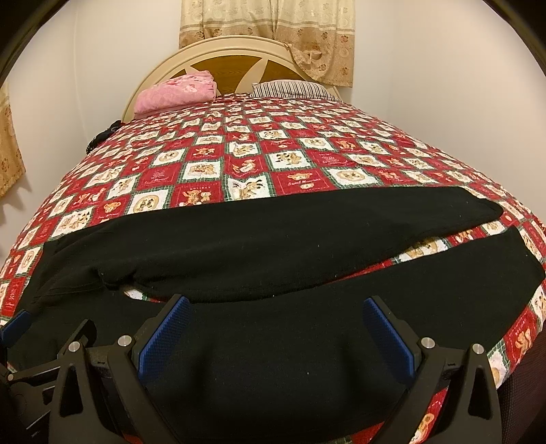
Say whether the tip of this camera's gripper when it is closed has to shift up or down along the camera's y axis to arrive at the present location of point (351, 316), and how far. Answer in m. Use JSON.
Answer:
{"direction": "down", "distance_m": 0.029}

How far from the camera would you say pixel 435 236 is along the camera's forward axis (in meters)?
0.22

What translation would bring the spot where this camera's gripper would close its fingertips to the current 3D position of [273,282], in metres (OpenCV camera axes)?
(-0.003, 0.004, 0.053)

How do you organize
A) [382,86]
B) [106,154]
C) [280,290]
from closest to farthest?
[280,290] < [106,154] < [382,86]

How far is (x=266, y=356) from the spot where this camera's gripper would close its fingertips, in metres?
0.05

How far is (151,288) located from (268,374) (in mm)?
137

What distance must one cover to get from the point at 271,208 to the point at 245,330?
15.1 centimetres

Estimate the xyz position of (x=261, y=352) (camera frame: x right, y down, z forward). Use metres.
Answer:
(-0.010, 0.083, 0.134)

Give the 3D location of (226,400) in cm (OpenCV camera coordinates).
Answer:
(-3.2, 10.7, 10.4)

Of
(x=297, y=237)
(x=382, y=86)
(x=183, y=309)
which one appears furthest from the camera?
(x=382, y=86)

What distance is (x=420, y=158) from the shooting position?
465 mm

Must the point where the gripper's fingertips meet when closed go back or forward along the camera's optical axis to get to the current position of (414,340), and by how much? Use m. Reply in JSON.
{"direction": "back", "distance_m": 0.063}

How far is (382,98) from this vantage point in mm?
1439

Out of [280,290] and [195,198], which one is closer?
[280,290]

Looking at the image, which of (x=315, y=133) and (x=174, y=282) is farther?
(x=315, y=133)

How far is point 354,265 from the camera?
7.68 inches

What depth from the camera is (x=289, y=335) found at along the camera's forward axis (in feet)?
0.48

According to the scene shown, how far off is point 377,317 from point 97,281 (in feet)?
0.88

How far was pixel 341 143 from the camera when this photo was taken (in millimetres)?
489

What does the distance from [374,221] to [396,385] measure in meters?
0.18

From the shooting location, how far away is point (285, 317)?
0.16 m

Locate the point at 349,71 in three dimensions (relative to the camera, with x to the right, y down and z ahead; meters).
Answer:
(0.621, -1.383, 1.293)

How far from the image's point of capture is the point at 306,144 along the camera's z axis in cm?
46.1

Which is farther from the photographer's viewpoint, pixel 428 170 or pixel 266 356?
pixel 428 170

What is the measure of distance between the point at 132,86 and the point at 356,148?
1.87 meters

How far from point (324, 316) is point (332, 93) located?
184.1 cm

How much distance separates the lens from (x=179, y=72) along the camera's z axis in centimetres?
116.4
